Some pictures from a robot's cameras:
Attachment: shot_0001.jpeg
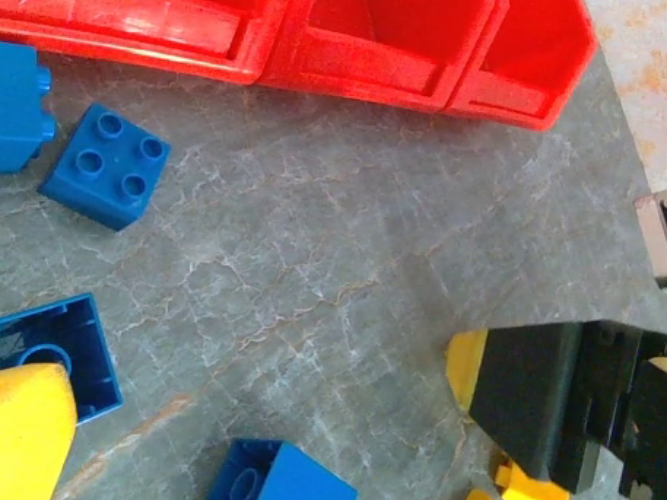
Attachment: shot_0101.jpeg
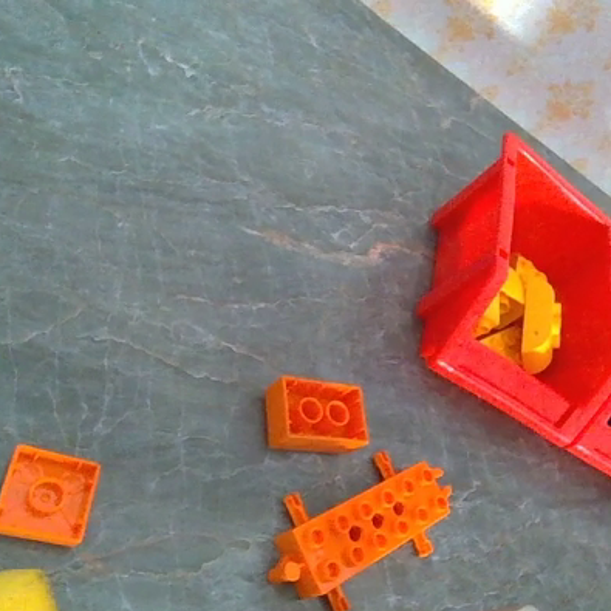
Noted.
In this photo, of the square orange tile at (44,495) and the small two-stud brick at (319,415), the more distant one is the small two-stud brick.
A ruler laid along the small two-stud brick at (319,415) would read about 0.05 metres.
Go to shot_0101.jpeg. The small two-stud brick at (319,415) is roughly 0.04 metres across.
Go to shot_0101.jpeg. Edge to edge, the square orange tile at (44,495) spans 0.03 metres.
